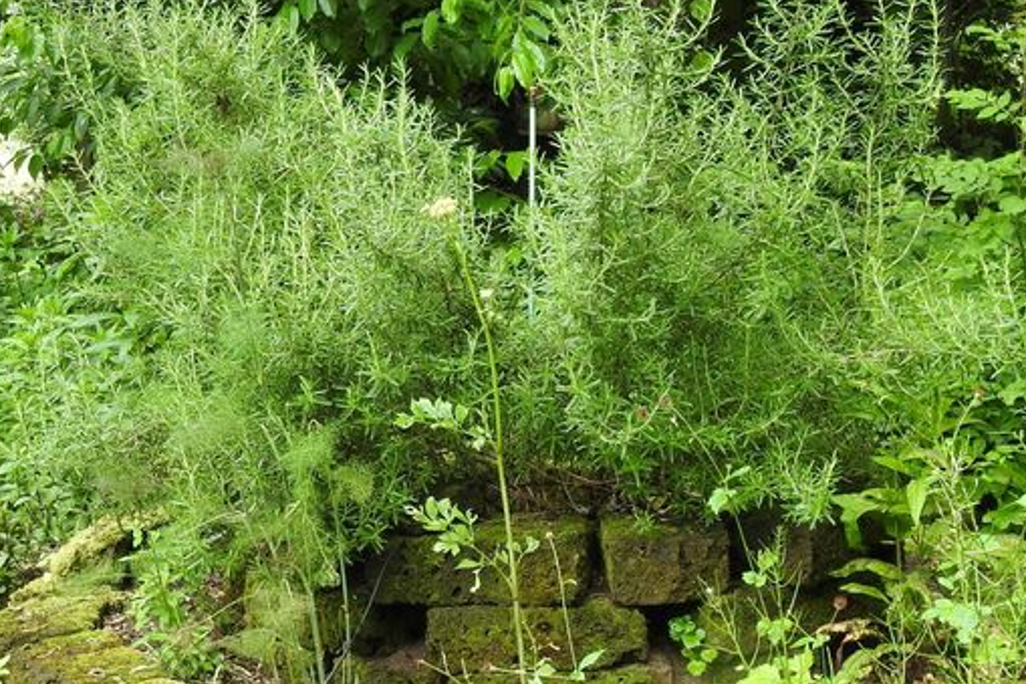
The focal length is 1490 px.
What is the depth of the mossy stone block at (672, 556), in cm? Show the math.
Edges: (601, 562), (730, 562)
Actual size ≈ 27.3 cm
Size in pixels = 730 − 601 = 129 px
Distance = focal length × actual size ÷ size in pixels = 1490 × 27.3 ÷ 129 = 315.3 cm
